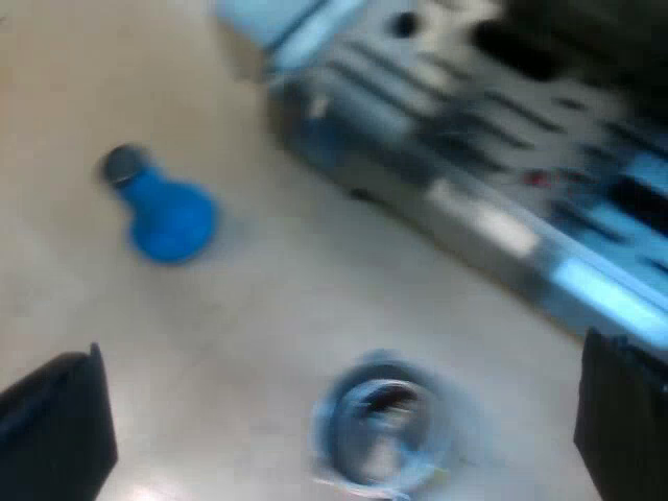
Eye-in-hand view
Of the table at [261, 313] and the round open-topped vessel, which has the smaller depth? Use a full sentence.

Of the two, the table and the round open-topped vessel, the one nearest the camera is the round open-topped vessel.

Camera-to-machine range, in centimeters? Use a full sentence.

The range from the camera to the machine is 29.4 cm.

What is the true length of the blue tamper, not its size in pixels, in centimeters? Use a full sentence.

The span of the blue tamper along its longest direction is 7.1 cm.

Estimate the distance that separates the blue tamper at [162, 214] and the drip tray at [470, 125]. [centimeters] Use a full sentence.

The 3D distance between the blue tamper and the drip tray comes to 16.8 cm.

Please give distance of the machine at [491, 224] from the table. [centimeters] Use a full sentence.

Taking depth into account, the machine and the table are 13.3 cm apart.

